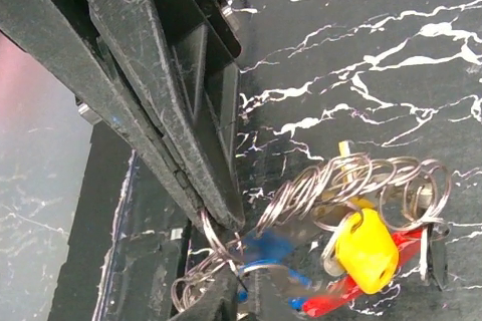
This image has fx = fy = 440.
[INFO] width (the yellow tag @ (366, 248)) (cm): 2.0
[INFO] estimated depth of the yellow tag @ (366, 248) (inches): 5.9
